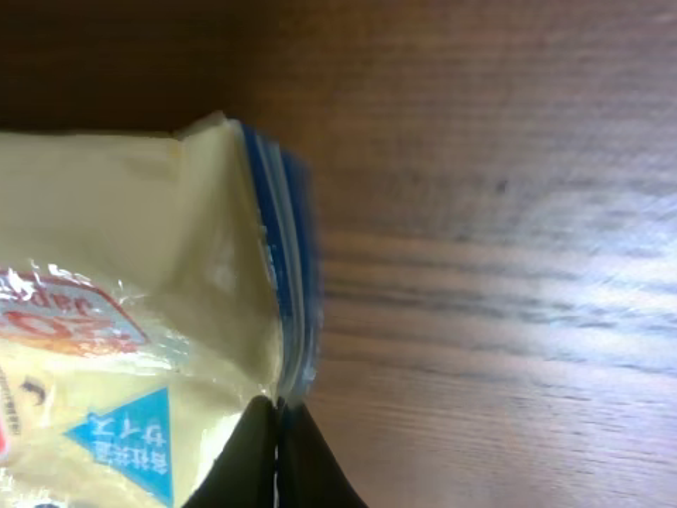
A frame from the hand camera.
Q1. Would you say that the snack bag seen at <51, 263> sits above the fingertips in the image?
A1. yes

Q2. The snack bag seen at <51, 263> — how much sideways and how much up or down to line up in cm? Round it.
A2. 5cm to the left, 3cm up

